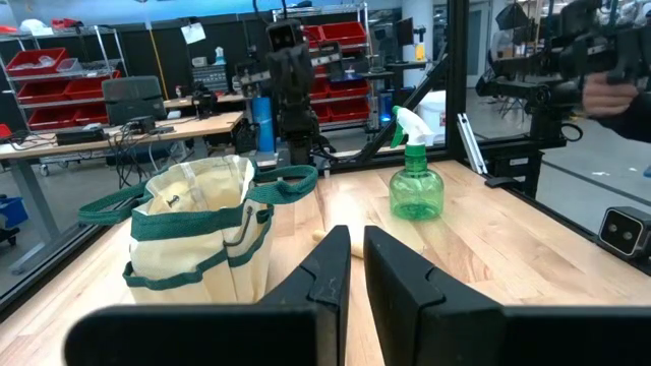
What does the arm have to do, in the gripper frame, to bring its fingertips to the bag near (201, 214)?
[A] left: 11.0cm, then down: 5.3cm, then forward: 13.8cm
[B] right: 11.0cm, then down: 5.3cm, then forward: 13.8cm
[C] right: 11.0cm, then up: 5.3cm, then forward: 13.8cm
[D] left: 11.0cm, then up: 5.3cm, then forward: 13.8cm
A
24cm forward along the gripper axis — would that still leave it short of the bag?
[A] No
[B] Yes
A
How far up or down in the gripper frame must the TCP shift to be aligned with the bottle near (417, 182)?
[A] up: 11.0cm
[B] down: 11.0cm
B
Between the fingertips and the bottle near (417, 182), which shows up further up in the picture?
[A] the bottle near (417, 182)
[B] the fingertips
A
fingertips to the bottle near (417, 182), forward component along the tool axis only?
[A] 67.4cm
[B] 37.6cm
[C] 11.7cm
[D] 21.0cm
B
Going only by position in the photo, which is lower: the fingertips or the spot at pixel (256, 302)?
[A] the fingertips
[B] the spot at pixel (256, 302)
B
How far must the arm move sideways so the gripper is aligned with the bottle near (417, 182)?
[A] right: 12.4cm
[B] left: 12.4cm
A
